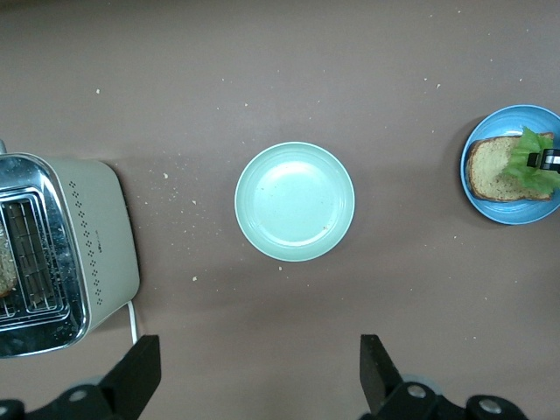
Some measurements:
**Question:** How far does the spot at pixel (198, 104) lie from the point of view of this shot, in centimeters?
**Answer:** 56.6

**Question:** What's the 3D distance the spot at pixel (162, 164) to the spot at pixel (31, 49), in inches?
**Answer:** 11.0

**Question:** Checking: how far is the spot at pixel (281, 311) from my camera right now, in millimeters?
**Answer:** 606

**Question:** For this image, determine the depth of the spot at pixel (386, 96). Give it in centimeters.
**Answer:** 57.0

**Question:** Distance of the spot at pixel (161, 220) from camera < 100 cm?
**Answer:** yes

